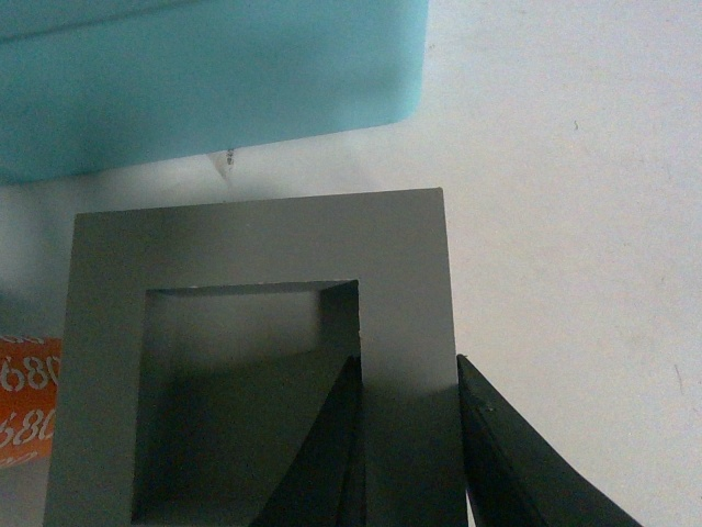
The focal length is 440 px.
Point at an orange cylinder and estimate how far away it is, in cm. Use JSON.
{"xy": [30, 359], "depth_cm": 14.9}
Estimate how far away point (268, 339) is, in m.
0.107
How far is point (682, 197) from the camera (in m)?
0.166
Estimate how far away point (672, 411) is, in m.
0.152
